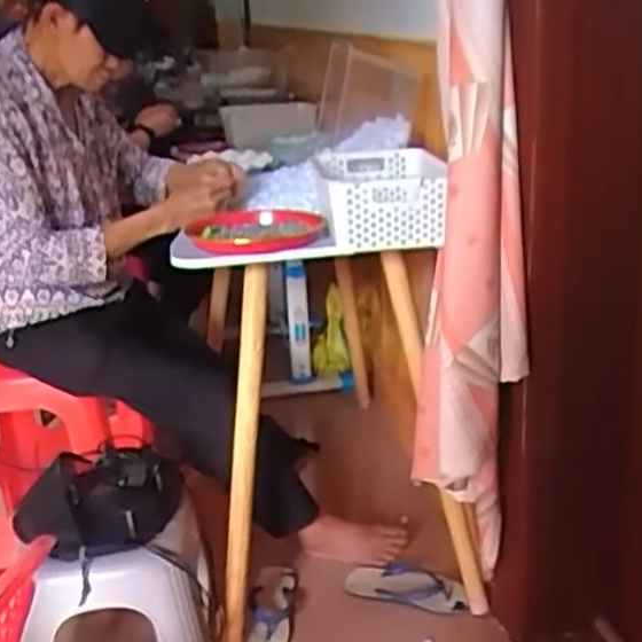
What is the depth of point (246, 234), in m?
1.36
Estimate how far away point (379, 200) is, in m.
1.34
